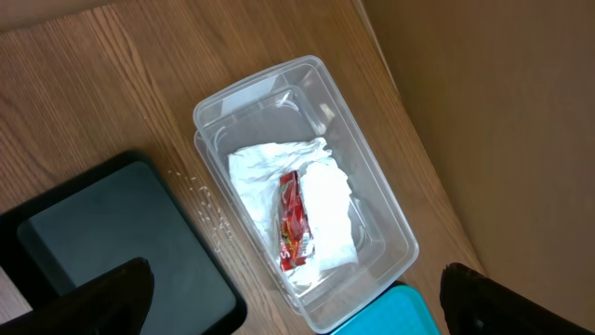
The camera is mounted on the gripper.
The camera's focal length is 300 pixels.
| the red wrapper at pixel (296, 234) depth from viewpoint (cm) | 41 |
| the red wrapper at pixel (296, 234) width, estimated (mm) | 39 |
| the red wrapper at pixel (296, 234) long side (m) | 0.13 |
